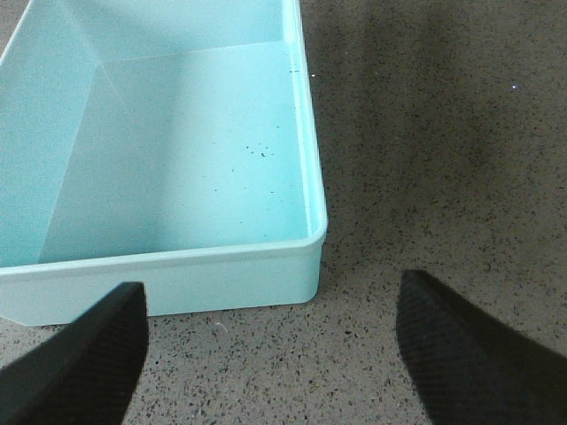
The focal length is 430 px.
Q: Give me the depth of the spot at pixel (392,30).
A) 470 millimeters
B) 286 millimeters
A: A
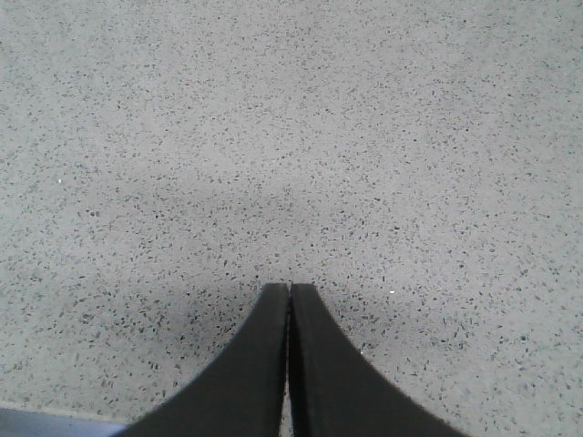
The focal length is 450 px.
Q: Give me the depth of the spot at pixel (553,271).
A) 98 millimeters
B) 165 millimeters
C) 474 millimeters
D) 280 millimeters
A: D
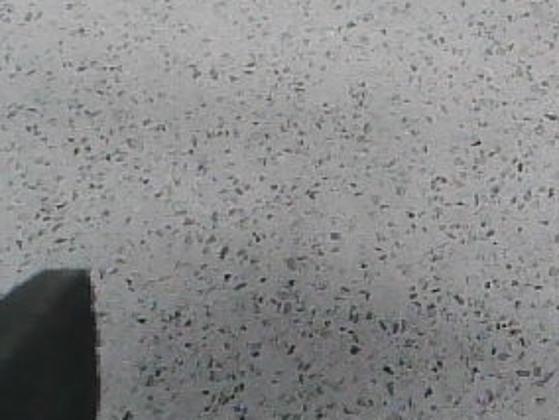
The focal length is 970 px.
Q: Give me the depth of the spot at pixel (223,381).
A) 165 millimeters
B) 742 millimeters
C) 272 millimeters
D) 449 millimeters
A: C
